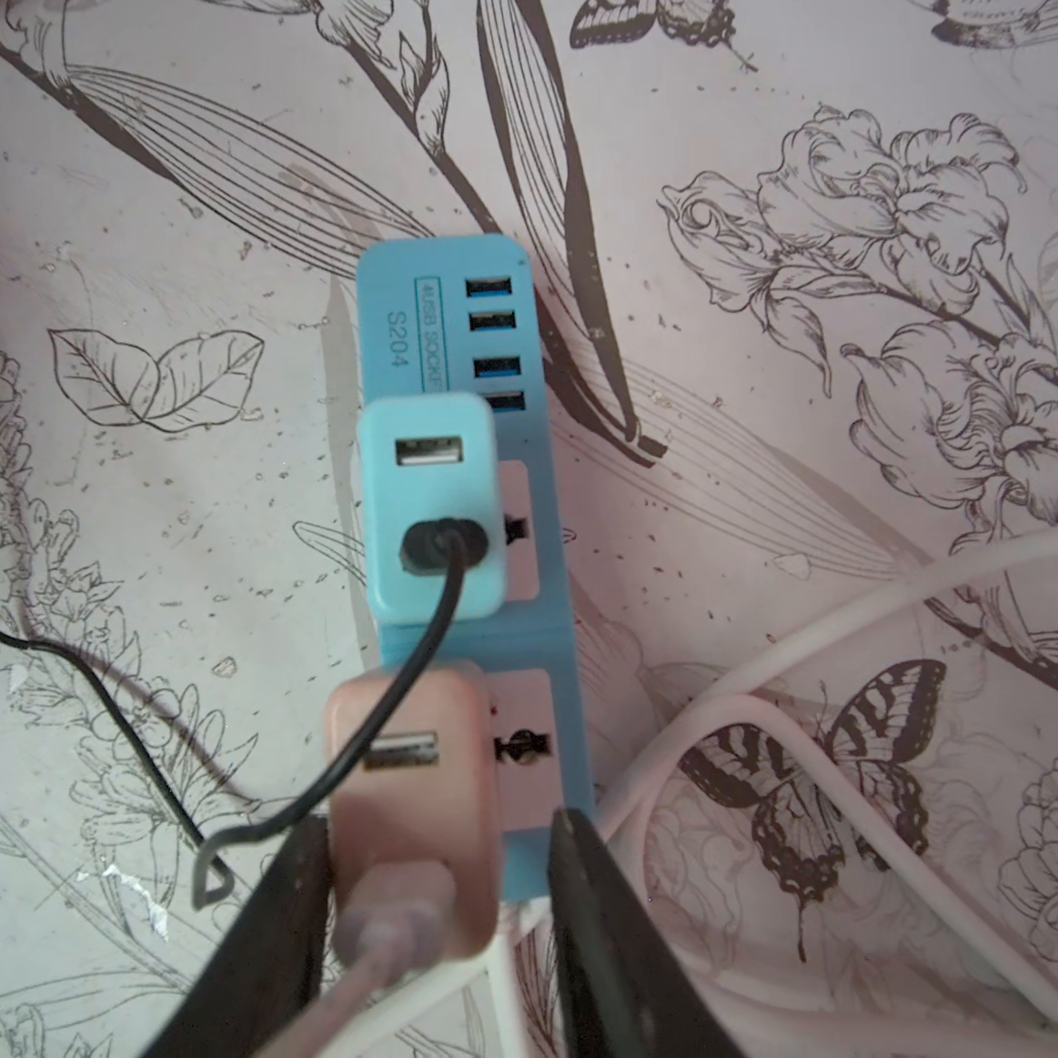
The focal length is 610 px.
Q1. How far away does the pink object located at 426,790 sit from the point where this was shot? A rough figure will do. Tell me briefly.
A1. 0.10 m or so.

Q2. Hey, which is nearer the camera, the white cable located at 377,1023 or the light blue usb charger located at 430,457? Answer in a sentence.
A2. It's the light blue usb charger.

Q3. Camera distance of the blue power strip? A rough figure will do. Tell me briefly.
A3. Roughly 0.17 m from the viewpoint.

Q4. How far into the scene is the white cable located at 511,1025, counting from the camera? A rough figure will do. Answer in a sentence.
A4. The camera is 0.16 m from the white cable located at 511,1025.

